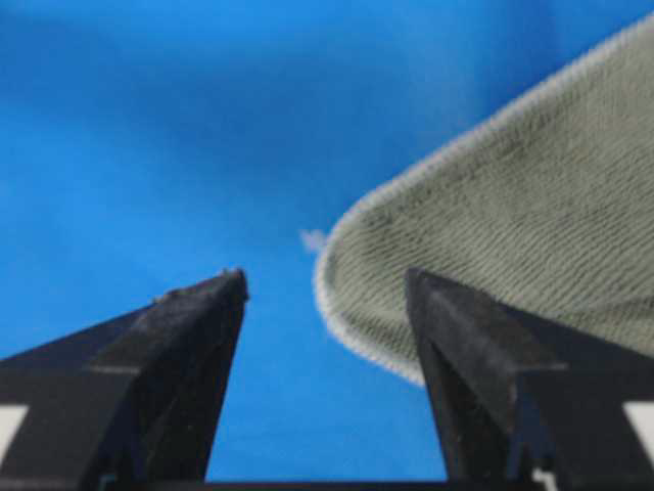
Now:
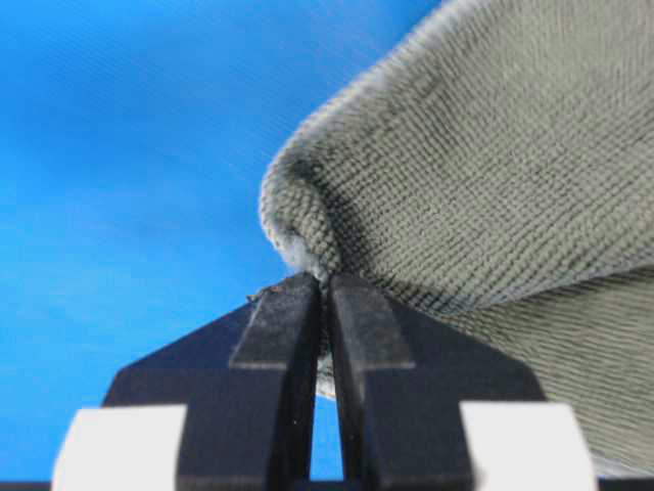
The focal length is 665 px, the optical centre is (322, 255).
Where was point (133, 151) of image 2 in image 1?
[244, 156]
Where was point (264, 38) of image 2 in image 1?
[365, 83]
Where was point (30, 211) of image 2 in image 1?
[150, 192]
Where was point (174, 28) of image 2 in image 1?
[295, 66]
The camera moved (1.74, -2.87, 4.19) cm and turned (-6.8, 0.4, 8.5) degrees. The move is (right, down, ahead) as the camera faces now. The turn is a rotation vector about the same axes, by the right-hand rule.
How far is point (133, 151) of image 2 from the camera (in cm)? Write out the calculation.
Match in image 1: (244, 156)
Lens distortion: small
With the camera's turn undone = (244, 156) rotated by (6.8, -0.4, -8.5) degrees = (217, 87)
Shift in x = 217 - 133 = 84 px
Pixels from centre = 217 - 322 = -105 px
Depth = (focal length * move right - pixels from centre * move ahead) / shift = (665 * 1.74 - (-105) * 4.19) / 84 = (1157.1 - (-439.95)) / 84 = 1597.05 / 84 = 19.0 cm
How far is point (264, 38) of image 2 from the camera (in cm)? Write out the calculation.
Match in image 1: (365, 83)
Lens distortion: small
With the camera's turn undone = (365, 83) rotated by (6.8, -0.4, -8.5) degrees = (329, -8)
Shift in x = 329 - 264 = 65 px
Pixels from centre = 329 - 322 = 7 px
Depth = (focal length * move right - pixels from centre * move ahead) / shift = (665 * 1.74 - 7 * 4.19) / 65 = (1157.1 - 29.33) / 65 = 1127.77 / 65 = 17.4 cm
